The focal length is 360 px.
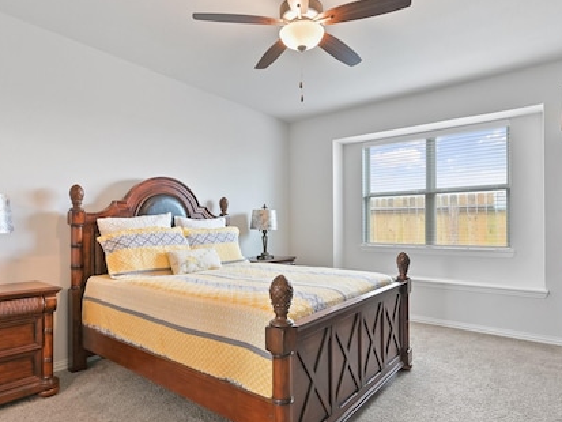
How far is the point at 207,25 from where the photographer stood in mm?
2842

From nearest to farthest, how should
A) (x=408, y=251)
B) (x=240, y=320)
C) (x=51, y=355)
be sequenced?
(x=240, y=320)
(x=51, y=355)
(x=408, y=251)

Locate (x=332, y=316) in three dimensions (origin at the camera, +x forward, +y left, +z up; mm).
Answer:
(1948, -284, -575)

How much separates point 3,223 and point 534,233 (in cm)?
460

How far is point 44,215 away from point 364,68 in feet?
10.3

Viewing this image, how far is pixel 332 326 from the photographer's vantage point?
1.98 meters

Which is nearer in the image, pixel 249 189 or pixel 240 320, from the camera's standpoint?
pixel 240 320

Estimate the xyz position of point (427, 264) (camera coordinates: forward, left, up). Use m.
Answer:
(4.38, -1.82, -0.67)

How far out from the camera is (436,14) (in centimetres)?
261

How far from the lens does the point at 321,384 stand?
190 cm

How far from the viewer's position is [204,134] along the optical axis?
4.27 m

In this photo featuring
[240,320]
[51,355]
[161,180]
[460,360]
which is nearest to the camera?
[240,320]

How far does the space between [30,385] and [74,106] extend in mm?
2193

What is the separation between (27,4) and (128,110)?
1.07 m

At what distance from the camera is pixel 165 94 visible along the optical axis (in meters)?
3.86

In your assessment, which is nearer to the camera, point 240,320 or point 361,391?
point 240,320

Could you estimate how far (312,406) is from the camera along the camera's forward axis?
182 centimetres

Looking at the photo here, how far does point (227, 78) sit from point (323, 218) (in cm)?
227

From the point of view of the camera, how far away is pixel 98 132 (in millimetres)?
3355

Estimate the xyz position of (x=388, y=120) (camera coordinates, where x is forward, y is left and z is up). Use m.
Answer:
(4.46, -1.34, 1.12)

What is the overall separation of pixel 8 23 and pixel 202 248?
7.41ft

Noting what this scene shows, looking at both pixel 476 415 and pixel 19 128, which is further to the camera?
pixel 19 128

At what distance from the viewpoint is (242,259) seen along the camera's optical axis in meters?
3.81
